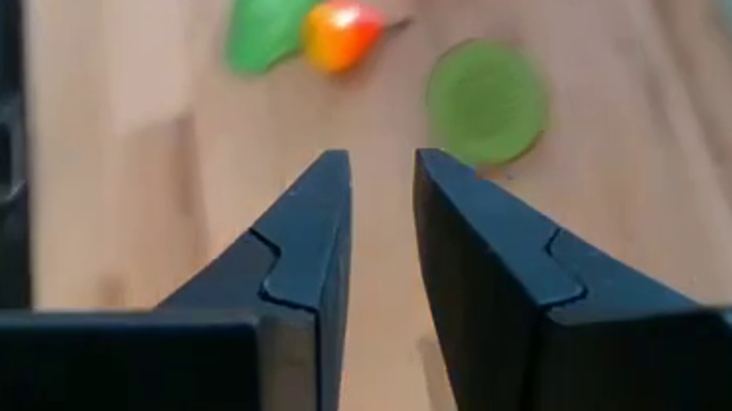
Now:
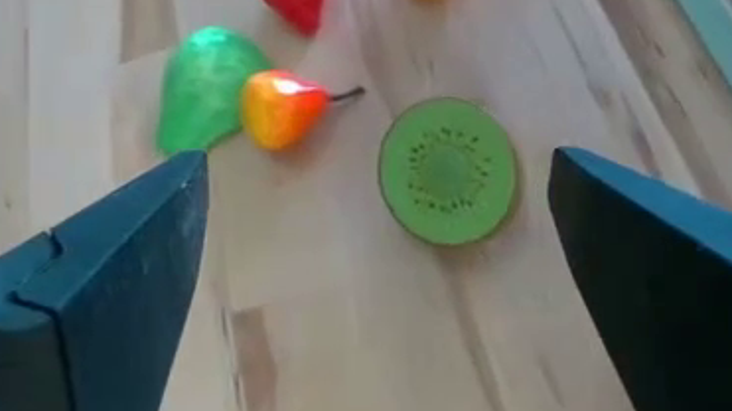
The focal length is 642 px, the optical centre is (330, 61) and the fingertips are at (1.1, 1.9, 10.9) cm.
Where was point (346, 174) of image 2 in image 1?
[393, 96]
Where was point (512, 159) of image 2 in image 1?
[538, 96]
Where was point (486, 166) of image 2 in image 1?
[517, 103]
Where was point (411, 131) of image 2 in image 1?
[455, 66]
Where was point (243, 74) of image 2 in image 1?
[304, 3]
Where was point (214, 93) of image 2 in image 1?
[278, 21]
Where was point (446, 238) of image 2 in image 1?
[478, 160]
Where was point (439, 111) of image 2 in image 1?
[479, 51]
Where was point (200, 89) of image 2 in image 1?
[265, 17]
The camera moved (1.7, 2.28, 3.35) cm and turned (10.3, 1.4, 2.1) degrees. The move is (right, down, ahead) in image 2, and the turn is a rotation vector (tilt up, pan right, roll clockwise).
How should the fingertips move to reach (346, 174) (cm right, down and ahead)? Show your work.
In image 1: (393, 96)
Lens distortion: small
Without the rotation = (393, 96) rotated by (-10.3, -1.4, -2.1) degrees = (382, 212)
Disparity in y = 212 − 174 = 38 px
Pixels from centre = 212 − 61 = 151 px
Depth = (focal length × move down − pixels from centre × move ahead) ÷ disparity = (642 × 2.28 − 151 × 3.35) ÷ 38 = (1463.76 − 505.85) ÷ 38 = 957.91 ÷ 38 = 25.2 cm
Right of the camera = (x − centre x) × depth ÷ focal length = (346 − 330) × 25.2 ÷ 642 = 0.6 cm
Down from the camera = (y − centre y) × depth ÷ focal length = (174 − 61) × 25.2 ÷ 642 = 4.4 cm
Offset = (right, down, depth) − fingertips = (0.6, 4.4, 25.2) − (1.1, 1.9, 10.9) = (-0.5, 2.5, 14.3) cm
Between the fingers? no
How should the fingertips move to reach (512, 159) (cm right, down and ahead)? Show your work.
In image 1: (538, 96)
Lens distortion: small
Without the rotation = (538, 96) rotated by (-10.3, -1.4, -2.1) degrees = (529, 206)
Disparity in y = 206 − 159 = 47 px
Pixels from centre = 206 − 61 = 145 px
Depth = (focal length × move down − pixels from centre × move ahead) ÷ disparity = (642 × 2.28 − 145 × 3.35) ÷ 47 = (1463.76 − 485.75) ÷ 47 = 978.01 ÷ 47 = 20.8 cm
Right of the camera = (x − centre x) × depth ÷ focal length = (512 − 330) × 20.8 ÷ 642 = 5.9 cm
Down from the camera = (y − centre y) × depth ÷ focal length = (159 − 61) × 20.8 ÷ 642 = 3.2 cm
Offset = (right, down, depth) − fingertips = (5.9, 3.2, 20.8) − (1.1, 1.9, 10.9) = (4.8, 1.3, 9.9) cm
Between the fingers? no
